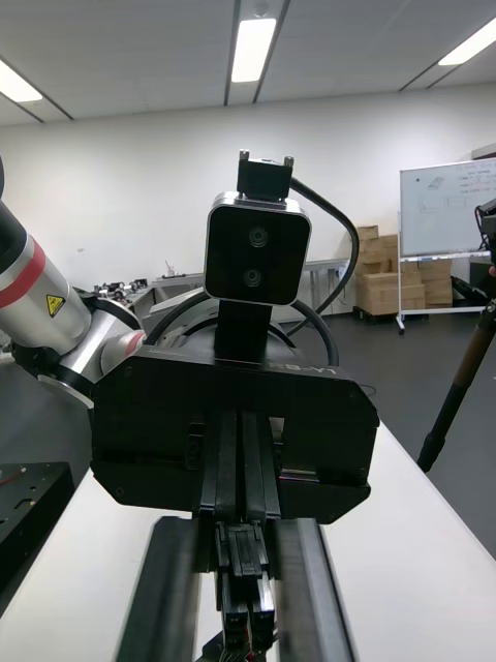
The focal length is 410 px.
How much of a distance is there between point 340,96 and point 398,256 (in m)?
1.899

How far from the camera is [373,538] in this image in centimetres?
64.8

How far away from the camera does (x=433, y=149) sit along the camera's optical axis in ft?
15.129

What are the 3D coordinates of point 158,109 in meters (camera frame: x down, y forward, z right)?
(-2.423, 4.381, -0.908)

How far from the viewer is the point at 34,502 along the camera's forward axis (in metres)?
1.761

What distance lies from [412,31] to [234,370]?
4250 millimetres

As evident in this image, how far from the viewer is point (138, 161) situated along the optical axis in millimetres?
4551

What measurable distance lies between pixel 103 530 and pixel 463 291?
203.95 inches

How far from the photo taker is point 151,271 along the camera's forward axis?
4830mm

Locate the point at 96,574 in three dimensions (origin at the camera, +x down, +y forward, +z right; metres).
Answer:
(0.381, 0.631, -0.229)

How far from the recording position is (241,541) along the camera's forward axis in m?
0.094

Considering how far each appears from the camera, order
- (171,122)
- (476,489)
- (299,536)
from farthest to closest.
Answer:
(171,122)
(476,489)
(299,536)

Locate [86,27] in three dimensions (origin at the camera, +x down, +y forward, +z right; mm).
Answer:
(-2124, 2800, -1087)

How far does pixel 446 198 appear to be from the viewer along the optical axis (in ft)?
13.101

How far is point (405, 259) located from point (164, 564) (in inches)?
180.52

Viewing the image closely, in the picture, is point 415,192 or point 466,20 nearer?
point 466,20

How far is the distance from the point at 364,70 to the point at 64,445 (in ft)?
13.900

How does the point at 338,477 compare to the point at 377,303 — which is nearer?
the point at 338,477

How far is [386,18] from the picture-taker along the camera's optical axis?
308.1 cm

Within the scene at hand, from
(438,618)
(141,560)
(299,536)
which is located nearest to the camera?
(299,536)

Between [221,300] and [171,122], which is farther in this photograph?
[171,122]

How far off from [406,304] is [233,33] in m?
3.159

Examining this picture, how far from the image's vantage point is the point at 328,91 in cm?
434.7
